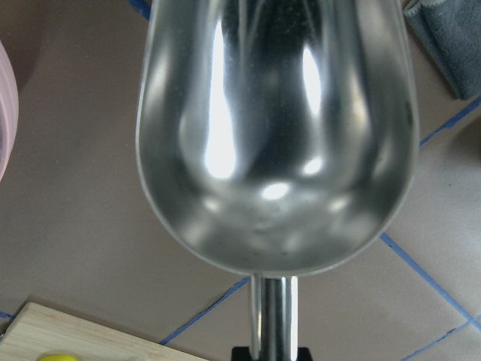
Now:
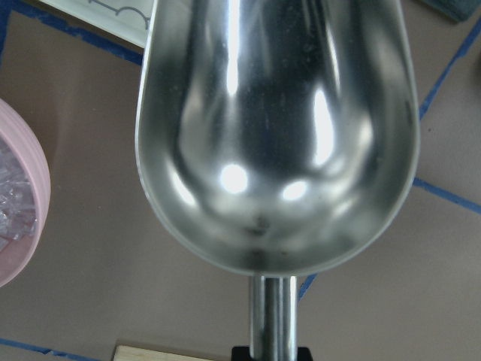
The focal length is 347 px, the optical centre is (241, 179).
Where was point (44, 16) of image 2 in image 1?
out of view
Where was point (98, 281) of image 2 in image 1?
[28, 235]
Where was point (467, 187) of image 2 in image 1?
[404, 235]
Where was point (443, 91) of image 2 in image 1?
[420, 151]
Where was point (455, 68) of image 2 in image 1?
[438, 135]
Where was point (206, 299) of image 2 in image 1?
[139, 276]
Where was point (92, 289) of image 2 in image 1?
[17, 240]
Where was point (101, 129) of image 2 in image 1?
[89, 79]
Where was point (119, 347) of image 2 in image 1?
[30, 304]
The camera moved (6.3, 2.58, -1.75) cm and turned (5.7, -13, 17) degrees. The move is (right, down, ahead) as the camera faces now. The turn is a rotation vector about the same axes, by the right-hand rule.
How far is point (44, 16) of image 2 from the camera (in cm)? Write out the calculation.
Match in image 1: out of view, so can't triangulate
Depth ≈ 29.7 cm
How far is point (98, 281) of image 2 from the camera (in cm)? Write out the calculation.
Match in image 1: (28, 235)
Lens distortion: small
With the camera's turn undone = (28, 235) rotated by (-5.7, 13, -17) degrees = (147, 309)
Parallax in x = 147 − 98 = 49 px
Pixels from centre = 147 − 241 = -94 px
Depth = (focal length × move right − pixels from centre × move ahead) / parallax = (347 × 6.3 − (-94) × (-1.75)) / 49 = (2186.1 − 164.5) / 49 = 2021.6 / 49 = 41.3 cm
